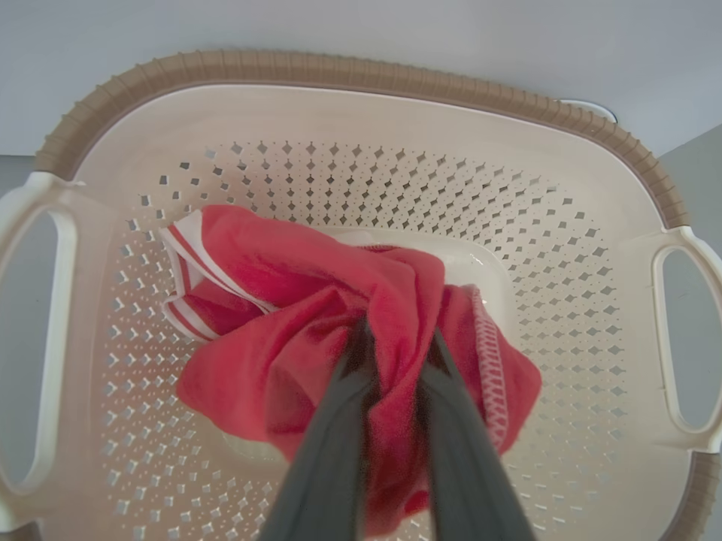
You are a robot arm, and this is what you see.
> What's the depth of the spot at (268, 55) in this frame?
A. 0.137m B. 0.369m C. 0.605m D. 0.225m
A. 0.137m
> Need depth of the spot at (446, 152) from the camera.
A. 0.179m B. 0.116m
A. 0.179m
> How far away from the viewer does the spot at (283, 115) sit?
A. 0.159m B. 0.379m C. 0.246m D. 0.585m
A. 0.159m
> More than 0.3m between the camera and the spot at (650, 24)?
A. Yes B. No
B. No
